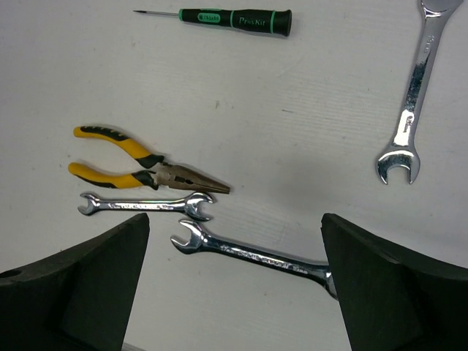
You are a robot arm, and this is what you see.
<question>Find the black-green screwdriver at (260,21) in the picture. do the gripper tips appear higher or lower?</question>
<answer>lower</answer>
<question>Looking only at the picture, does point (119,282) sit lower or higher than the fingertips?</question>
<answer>lower</answer>
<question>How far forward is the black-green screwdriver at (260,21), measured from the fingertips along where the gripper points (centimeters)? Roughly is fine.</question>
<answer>16 centimeters</answer>
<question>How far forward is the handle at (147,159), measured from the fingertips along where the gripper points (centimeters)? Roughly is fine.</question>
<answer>11 centimeters</answer>
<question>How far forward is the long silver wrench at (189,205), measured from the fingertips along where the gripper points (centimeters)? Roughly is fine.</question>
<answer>8 centimeters</answer>
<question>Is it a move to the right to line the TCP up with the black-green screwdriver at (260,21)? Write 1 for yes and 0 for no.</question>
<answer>1</answer>
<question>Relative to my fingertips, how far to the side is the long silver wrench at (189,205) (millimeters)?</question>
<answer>43 millimeters left</answer>
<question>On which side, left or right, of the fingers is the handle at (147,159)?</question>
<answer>left</answer>
